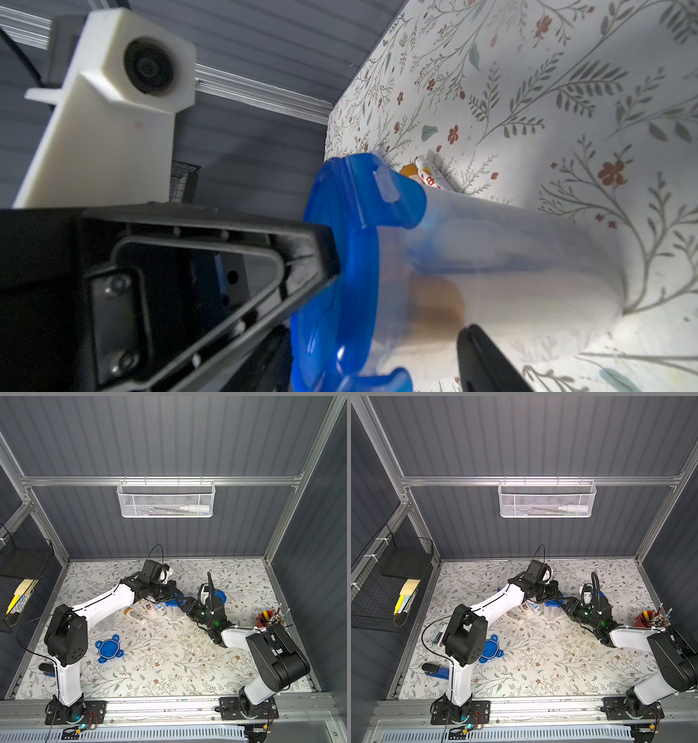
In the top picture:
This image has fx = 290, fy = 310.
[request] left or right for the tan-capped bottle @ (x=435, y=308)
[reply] right
